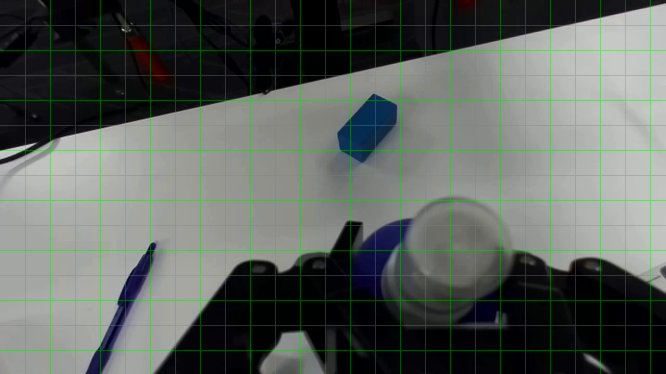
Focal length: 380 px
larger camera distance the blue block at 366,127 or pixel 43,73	pixel 43,73
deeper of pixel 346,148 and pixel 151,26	pixel 151,26
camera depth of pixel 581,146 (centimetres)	35.6
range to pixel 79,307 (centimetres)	35.4
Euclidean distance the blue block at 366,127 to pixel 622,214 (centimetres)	23.1
